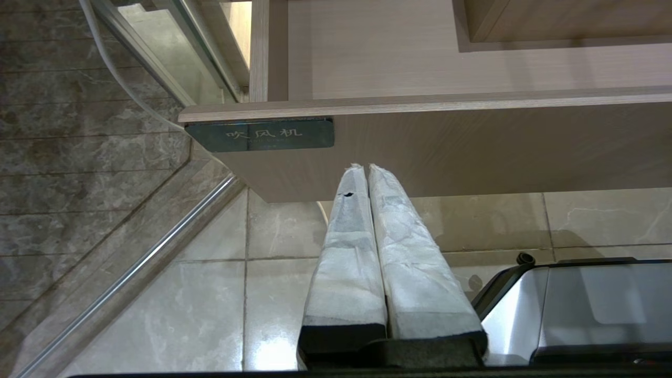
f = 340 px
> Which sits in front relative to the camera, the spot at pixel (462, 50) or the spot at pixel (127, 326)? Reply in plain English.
The spot at pixel (462, 50) is nearer.
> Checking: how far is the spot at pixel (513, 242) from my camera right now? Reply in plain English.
Its depth is about 635mm.
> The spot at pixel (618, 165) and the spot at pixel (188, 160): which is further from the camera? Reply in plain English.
The spot at pixel (188, 160), by depth.
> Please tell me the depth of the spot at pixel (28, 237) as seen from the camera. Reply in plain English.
Depth: 643mm.
